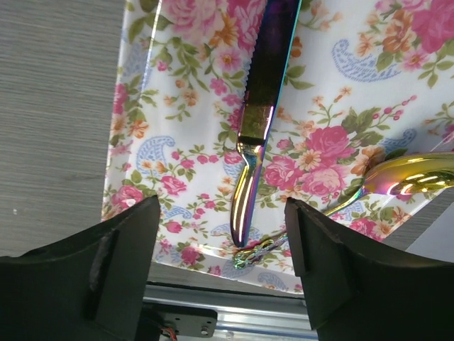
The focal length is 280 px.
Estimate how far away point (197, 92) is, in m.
0.16
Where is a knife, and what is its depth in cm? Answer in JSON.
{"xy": [273, 44], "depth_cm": 13.7}
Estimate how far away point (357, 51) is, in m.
0.14
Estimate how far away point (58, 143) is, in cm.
19.3
